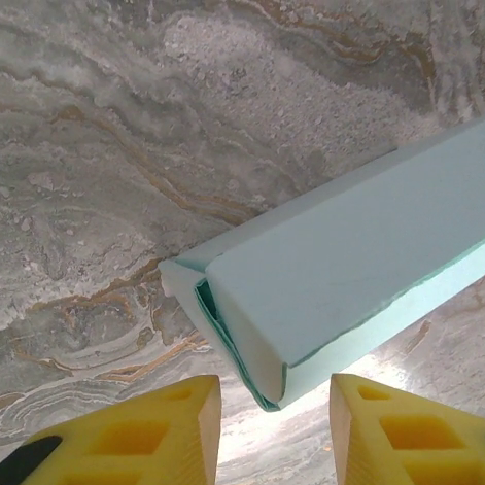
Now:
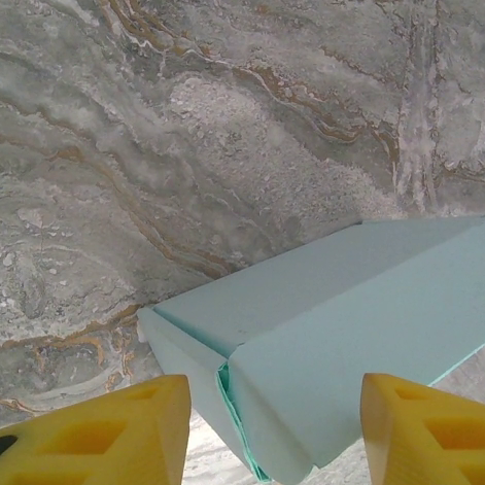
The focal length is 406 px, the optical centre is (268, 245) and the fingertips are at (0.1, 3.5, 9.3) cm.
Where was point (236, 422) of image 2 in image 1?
[227, 343]
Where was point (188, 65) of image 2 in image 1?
[178, 4]
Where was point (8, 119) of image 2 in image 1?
[6, 87]
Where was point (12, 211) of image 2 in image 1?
[23, 177]
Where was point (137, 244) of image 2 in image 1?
[150, 197]
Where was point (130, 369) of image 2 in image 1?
[160, 324]
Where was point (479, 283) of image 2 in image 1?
out of view
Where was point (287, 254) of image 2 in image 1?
[313, 191]
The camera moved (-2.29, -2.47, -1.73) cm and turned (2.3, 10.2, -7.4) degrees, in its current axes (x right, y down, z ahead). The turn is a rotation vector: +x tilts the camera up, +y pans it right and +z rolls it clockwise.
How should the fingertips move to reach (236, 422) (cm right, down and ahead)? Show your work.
Match in image 1: (227, 343)
Lens distortion: small
Corrected for the turn = (227, 343) rotated by (-2.3, -10.2, 7.4) degrees = (137, 353)
Disparity in x = 137 − 236 = -99 px
Pixels from centre = 137 − 268 = -131 px
Depth = (focal length × move right − pixels from centre × move ahead) ÷ disparity = (406 × (-2.29) − (-131) × (-1.73)) ÷ (-99) = (-929.74 − 226.63) ÷ (-99) = -1156.37 ÷ (-99) = 11.7 cm
Right of the camera = (x − centre x) × depth ÷ focal length = (236 − 268) × 11.7 ÷ 406 = -0.9 cm
Down from the camera = (y − centre y) × depth ÷ focal length = (422 − 245) × 11.7 ÷ 406 = 5.1 cm
Offset = (right, down, depth) − fingertips = (-0.9, 5.1, 11.7) − (0.1, 3.5, 9.3) = (-1.0, 1.6, 2.4) cm
Between the fingers? no
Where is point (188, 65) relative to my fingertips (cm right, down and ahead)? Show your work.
Match in image 1: (178, 4)
Lens distortion: small
Corrected for the turn = (178, 4) rotated by (-2.3, -10.2, 7.4) degrees = (134, 0)
Disparity in y = 0 − 65 = -65 px
Pixels from centre = 0 − 245 = -245 px
Depth = (focal length × move down − pixels from centre × move ahead) ÷ disparity = (406 × (-2.47) − (-245) × (-1.73)) ÷ (-65) = (-1002.82 − 423.85) ÷ (-65) = -1426.67 ÷ (-65) = 21.9 cm
Right of the camera = (x − centre x) × depth ÷ focal length = (188 − 268) × 21.9 ÷ 406 = -4.3 cm
Down from the camera = (y − centre y) × depth ÷ focal length = (65 − 245) × 21.9 ÷ 406 = -9.7 cm
Offset = (right, down, depth) − fingertips = (-4.3, -9.7, 21.9) − (0.1, 3.5, 9.3) = (-4.4, -13.2, 12.6) cm
Between the fingers? no
